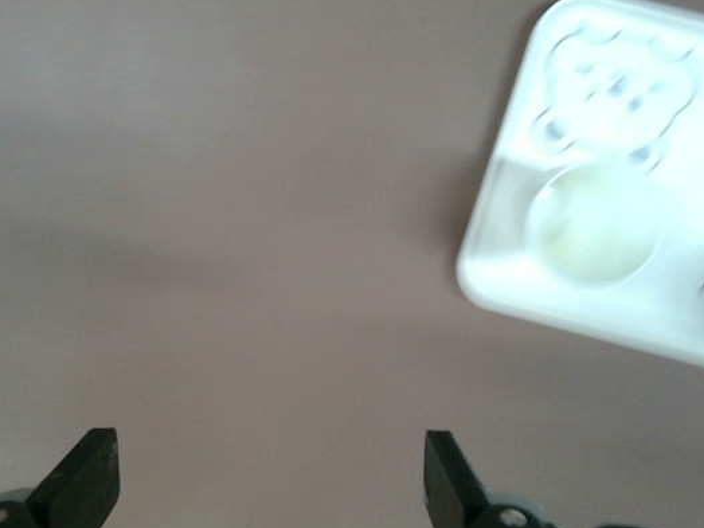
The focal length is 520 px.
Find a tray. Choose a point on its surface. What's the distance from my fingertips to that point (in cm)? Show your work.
Where the fingertips would meet: at (271, 458), depth: about 16.4 cm
Tray: at (597, 238), depth: about 37.2 cm
Forward = object depth - fingertip depth = 37.2 - 16.4 = 20.8 cm
Right of the fingertips: about 22.1 cm
Down from the fingertips: about -7.9 cm
Distance = sqrt(forward^2 + right^2 + down^2) = sqrt(20.8^2 + 22.1^2 + (-7.9)^2) = 31.4 cm
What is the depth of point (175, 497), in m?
0.45
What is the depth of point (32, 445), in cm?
45.2
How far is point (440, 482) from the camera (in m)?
0.13
